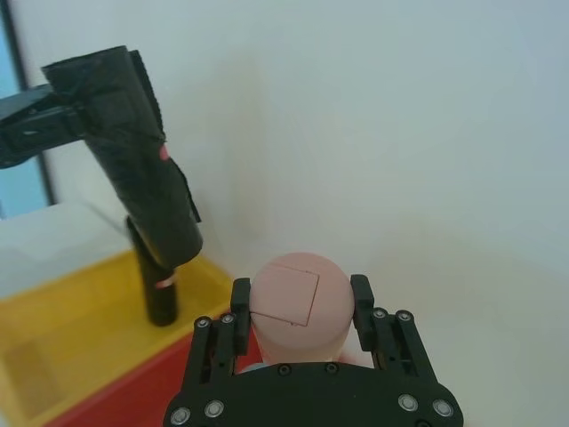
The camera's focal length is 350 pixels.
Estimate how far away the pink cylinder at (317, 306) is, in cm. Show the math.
True size ≈ 4.8 cm
Edges: (250, 310), (354, 304)
Size in the image = sqrt((354 - 250)^2 + (310 - 304)^2) = 104 px
Distance = focal length * true size / size in the image = 350 * 4.8 / 104 = 16.2 cm
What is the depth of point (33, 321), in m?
0.409
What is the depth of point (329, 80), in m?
0.289
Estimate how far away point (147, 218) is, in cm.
24.9
